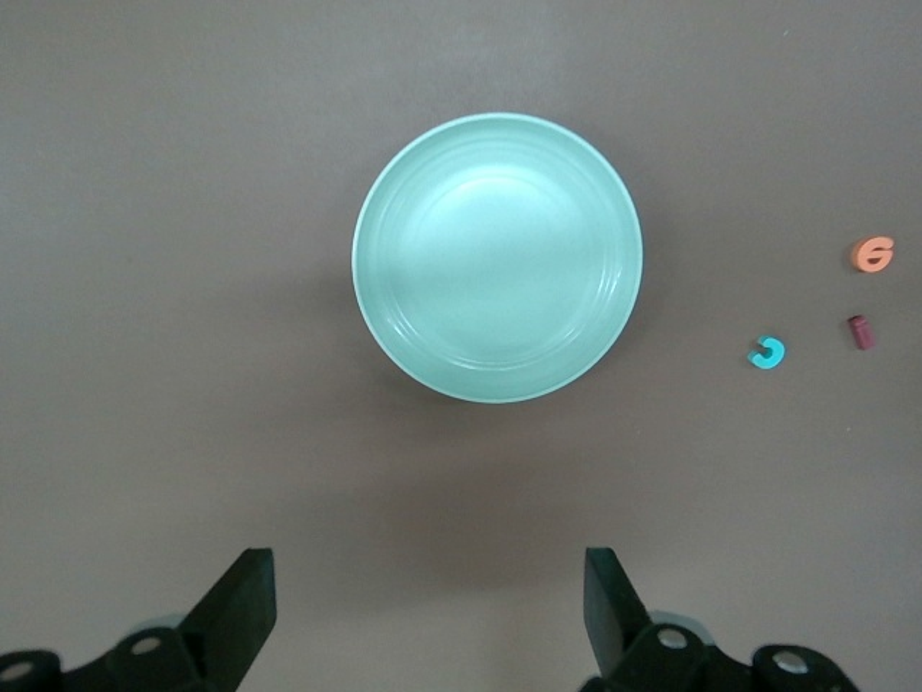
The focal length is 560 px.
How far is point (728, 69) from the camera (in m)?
0.37
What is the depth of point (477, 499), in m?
0.47
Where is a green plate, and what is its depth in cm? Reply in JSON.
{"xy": [497, 251], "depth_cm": 39.7}
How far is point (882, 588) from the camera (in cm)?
50.7
